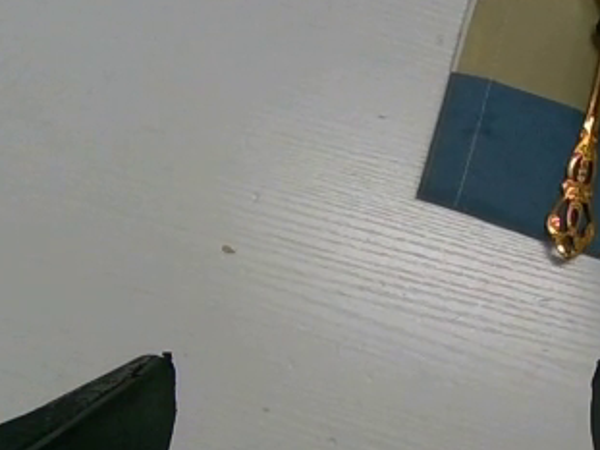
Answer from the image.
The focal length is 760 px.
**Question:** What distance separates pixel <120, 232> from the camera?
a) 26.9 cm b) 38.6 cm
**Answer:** b

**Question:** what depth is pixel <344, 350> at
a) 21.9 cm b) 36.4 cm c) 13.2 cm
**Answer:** b

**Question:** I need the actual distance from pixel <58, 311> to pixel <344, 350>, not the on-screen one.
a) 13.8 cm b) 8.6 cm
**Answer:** a

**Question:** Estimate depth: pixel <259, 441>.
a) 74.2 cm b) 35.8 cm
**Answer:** b

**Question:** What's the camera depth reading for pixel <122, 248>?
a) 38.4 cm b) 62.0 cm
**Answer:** a

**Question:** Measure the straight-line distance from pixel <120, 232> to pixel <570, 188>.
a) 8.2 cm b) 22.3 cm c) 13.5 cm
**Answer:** b

